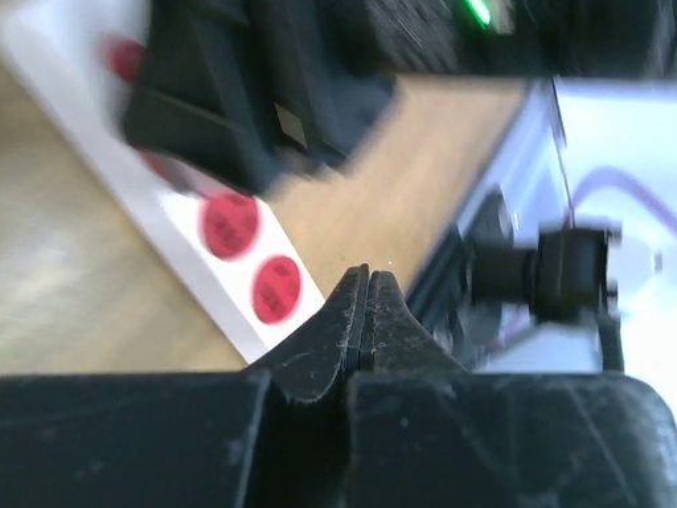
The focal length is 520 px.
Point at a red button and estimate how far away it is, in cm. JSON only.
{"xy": [277, 290], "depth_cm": 26.2}
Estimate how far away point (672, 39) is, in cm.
10.1
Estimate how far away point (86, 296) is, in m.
0.214
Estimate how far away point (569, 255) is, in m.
0.409
